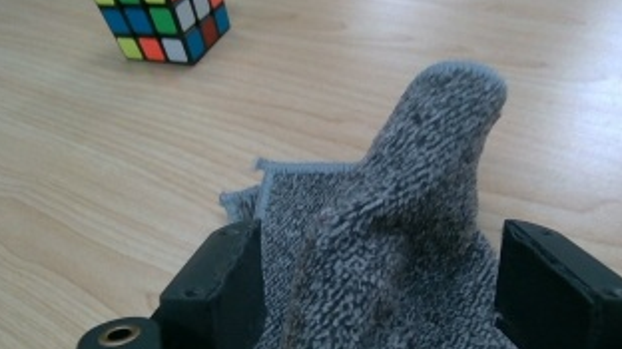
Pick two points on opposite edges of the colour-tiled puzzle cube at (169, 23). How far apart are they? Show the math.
True span ≈ 7.5 cm
Edges: (108, 23), (228, 23)
Apparent span = 228 − 108 = 120 px
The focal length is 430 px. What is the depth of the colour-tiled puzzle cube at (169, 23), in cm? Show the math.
Depth = focal length × true span ÷ apparent span = 430 × 7.5 ÷ 120 = 26.9 cm
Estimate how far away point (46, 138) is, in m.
0.25
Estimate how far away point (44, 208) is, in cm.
21.1
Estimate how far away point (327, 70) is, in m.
0.27
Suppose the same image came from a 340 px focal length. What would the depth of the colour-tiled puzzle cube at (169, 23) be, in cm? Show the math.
Depth = focal length × true span ÷ apparent span = 340 × 7.5 ÷ 120 = 21.2 cm
